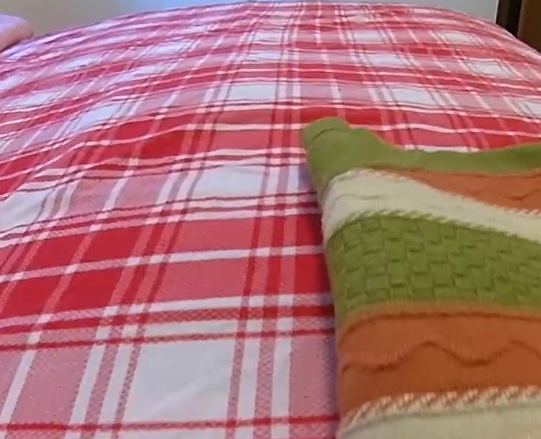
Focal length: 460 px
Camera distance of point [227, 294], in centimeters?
21.9
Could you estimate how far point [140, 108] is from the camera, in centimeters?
44.2
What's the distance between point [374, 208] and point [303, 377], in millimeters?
80
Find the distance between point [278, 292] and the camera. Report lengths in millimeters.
219
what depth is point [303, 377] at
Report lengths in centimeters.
17.8
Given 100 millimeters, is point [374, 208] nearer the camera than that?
no
